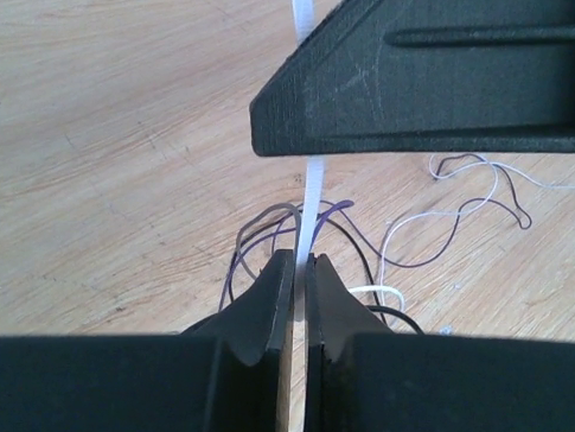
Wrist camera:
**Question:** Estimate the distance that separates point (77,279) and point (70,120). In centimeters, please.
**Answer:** About 14.6 centimeters.

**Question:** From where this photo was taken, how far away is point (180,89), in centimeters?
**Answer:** 44.4 centimeters, roughly.

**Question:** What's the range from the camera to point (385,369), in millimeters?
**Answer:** 33 millimeters, roughly.

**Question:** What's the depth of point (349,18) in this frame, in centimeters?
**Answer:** I'd estimate 9.3 centimeters.

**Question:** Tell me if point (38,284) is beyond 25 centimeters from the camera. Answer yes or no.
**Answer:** yes

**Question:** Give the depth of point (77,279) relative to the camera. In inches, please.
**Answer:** Point (77,279) sits about 13.2 inches away.

